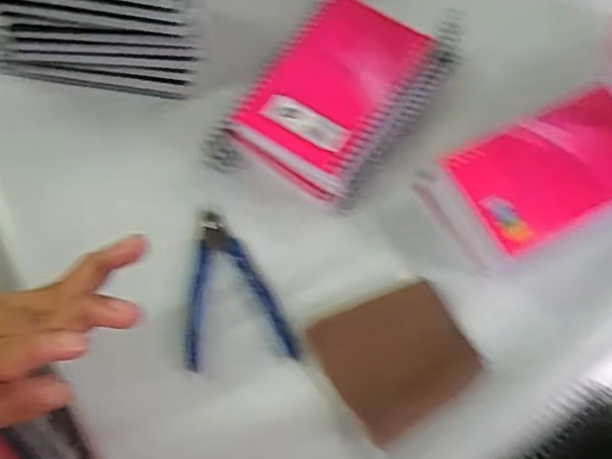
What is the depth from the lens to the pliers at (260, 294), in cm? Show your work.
Edge pixels: (201, 212), (201, 371)
Actual span parallel to the image plane ≈ 10.7 cm
Apparent span = 371 - 212 = 159 px
Focal length ≈ 610 px
Distance = focal length · actual span / apparent span = 610 · 10.7 / 159 = 41.1 cm
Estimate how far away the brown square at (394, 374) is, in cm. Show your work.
Edge pixels: (355, 303), (434, 415)
Actual span parallel to the image plane ≈ 8.7 cm
Apparent span = √((434 - 355)² + (415 - 303)²) = 137 px
Distance = focal length · actual span / apparent span = 610 · 8.7 / 137 = 38.7 cm
